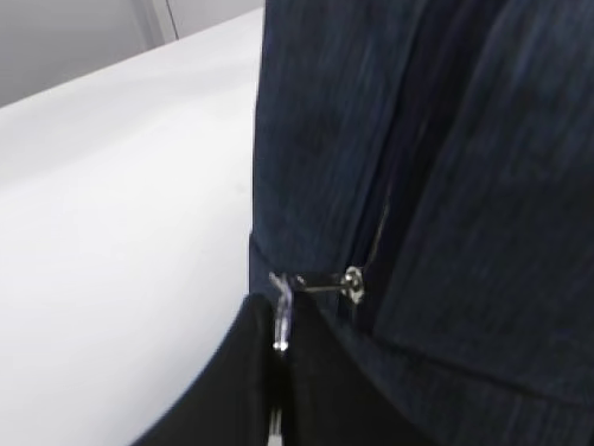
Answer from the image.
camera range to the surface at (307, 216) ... 14 cm.
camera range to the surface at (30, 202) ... 43 cm.
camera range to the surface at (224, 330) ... 28 cm.
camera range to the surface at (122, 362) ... 28 cm.
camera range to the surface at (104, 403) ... 26 cm.
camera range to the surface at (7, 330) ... 31 cm.
